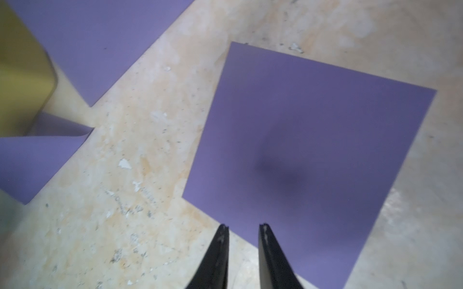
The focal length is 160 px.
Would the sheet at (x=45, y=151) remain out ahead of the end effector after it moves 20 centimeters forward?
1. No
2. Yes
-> 1
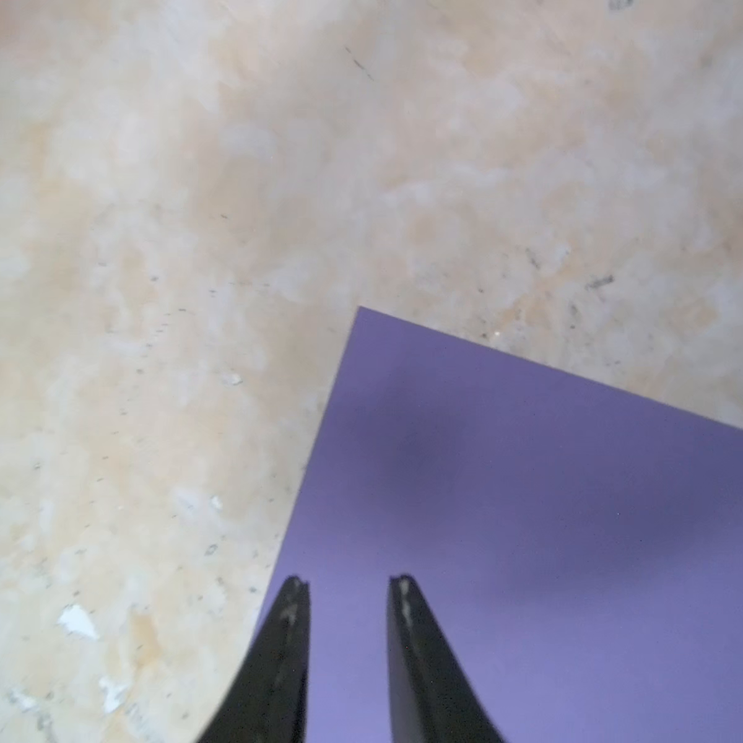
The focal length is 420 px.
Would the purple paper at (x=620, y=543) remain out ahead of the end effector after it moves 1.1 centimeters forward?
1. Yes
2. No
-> 1
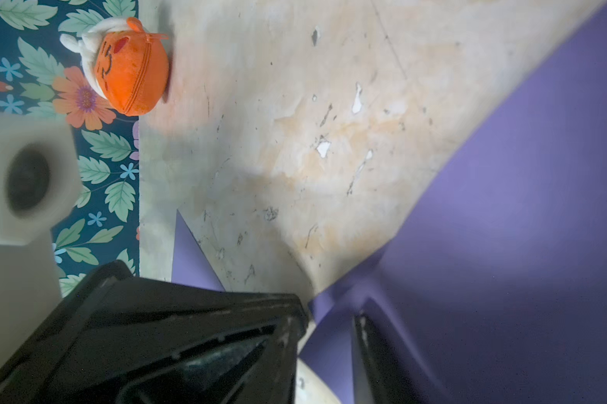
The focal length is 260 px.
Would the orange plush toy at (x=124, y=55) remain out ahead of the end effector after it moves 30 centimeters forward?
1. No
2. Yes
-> 1
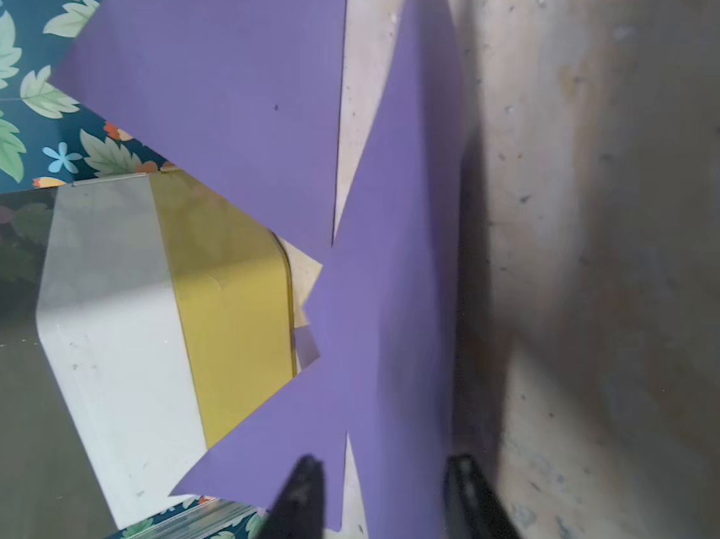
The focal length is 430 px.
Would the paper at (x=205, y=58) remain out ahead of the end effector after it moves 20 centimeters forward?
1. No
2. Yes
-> 1
